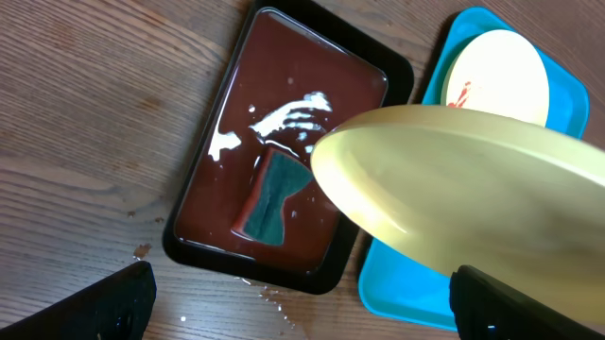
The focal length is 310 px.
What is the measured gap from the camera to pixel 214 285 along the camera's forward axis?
325 millimetres

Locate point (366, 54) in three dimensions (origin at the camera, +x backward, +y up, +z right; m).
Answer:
(-0.340, 0.129, 0.069)

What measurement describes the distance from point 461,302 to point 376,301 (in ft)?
1.108

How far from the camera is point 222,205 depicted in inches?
12.40

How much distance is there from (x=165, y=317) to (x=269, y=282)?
111 mm

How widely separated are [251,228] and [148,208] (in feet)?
0.335

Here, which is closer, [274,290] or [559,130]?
[274,290]

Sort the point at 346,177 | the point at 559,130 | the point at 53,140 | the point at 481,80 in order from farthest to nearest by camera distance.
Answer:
1. the point at 559,130
2. the point at 481,80
3. the point at 53,140
4. the point at 346,177

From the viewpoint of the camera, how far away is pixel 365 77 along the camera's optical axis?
35.3 cm

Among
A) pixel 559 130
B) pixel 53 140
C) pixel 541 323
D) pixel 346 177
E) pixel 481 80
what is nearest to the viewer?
pixel 541 323

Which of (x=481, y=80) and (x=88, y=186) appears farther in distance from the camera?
(x=481, y=80)

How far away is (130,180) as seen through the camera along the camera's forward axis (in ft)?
0.941

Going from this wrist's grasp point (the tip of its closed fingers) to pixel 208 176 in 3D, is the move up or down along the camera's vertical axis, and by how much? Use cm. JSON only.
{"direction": "up", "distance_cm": 2.8}

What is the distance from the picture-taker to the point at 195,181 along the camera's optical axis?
0.303 meters

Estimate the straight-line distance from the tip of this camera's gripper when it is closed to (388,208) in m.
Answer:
0.141

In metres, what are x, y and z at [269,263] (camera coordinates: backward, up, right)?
(-0.340, -0.102, -0.038)

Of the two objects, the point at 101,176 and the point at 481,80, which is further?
the point at 481,80

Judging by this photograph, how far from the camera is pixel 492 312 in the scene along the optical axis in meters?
0.076

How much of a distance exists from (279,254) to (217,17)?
0.830 feet

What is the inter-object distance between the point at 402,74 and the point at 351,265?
236 millimetres

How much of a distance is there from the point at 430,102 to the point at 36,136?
1.353 ft

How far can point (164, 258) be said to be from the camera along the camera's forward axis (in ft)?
0.998

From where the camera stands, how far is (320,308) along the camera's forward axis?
0.373m

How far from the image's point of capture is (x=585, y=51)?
0.481 m

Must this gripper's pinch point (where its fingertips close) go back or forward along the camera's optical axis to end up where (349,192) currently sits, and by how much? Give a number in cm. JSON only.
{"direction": "forward", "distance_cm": 12.1}

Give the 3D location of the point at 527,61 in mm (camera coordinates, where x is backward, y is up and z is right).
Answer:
(-430, 154, 316)

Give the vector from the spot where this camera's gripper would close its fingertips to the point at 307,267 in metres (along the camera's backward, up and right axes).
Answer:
(-0.261, -0.079, 0.005)
